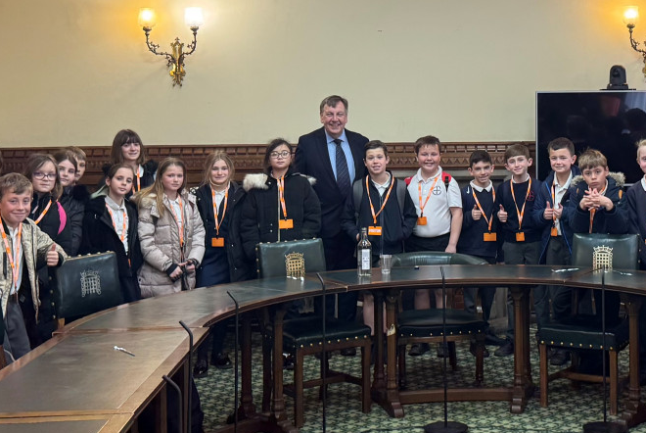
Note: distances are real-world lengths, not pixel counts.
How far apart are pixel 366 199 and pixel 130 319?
8.80 ft

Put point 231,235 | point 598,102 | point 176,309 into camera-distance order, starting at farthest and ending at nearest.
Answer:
point 598,102 → point 231,235 → point 176,309

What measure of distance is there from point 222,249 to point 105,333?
2.63m

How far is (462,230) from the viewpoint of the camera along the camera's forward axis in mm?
6805

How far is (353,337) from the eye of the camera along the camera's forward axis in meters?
5.17

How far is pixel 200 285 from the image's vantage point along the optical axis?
640 cm

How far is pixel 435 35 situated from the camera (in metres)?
8.30

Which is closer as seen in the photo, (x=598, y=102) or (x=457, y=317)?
(x=457, y=317)

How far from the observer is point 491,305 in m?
7.14

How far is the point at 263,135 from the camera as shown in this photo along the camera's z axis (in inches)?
325

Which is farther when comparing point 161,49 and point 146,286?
point 161,49

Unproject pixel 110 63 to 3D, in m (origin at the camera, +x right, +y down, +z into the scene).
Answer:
(-1.93, -1.39, 8.15)

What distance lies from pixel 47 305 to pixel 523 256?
337cm

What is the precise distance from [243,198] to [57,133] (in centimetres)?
265

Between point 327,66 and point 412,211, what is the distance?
2.28 metres

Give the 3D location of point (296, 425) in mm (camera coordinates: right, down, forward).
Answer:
(-148, 1148, 4961)

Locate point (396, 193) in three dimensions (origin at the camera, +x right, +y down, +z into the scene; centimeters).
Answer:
(53, -16, 645)

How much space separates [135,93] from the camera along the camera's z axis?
8.17 meters

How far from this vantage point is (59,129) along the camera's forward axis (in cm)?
816

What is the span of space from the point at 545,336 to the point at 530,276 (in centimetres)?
36

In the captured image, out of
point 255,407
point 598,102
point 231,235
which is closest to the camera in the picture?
point 255,407

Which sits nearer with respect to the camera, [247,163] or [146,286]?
[146,286]

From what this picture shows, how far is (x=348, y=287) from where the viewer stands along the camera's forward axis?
4.98 meters
